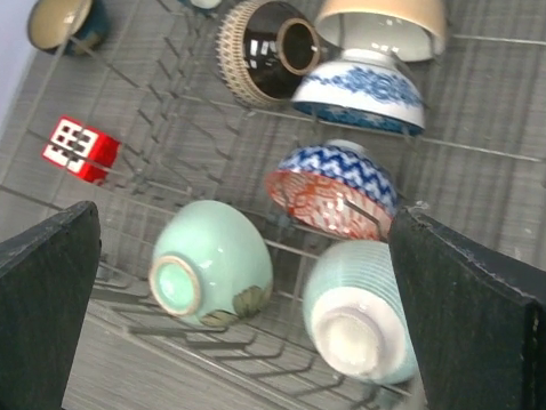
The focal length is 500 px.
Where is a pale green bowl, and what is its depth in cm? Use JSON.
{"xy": [210, 273], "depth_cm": 40.6}
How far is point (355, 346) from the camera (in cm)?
34.0
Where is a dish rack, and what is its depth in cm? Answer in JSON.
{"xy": [203, 144], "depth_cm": 59.5}
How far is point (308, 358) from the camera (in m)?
0.460
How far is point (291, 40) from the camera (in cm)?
46.6
